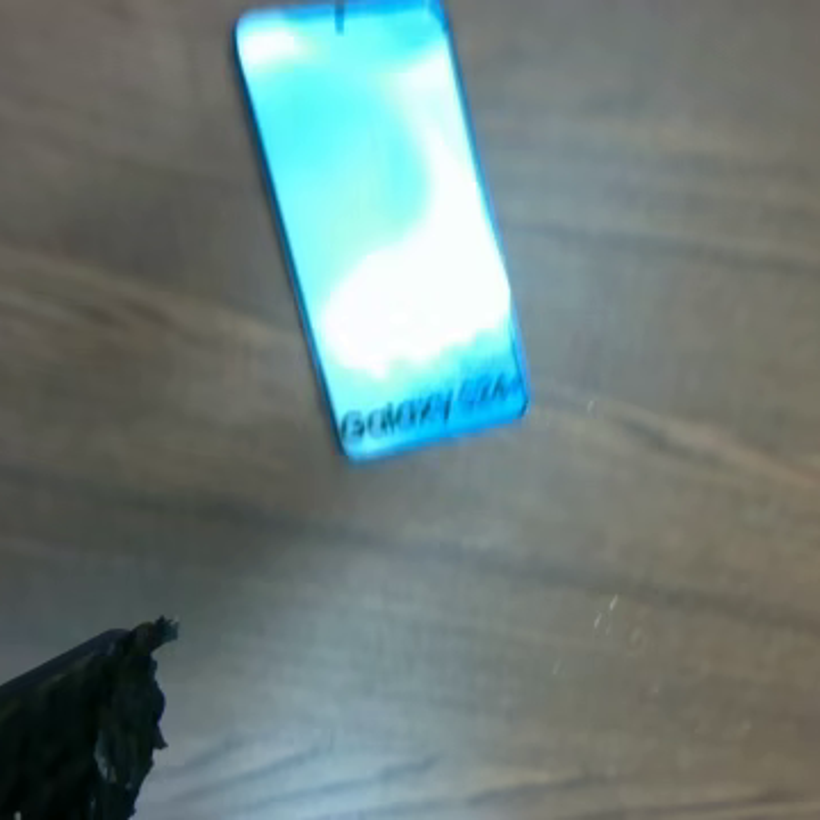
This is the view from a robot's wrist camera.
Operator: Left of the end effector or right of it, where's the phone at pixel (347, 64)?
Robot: Going by the photo, left.
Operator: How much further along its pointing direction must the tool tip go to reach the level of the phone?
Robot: Approx. 0.212 m.
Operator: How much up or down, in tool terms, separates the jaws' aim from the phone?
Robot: I'd say 0.068 m up.
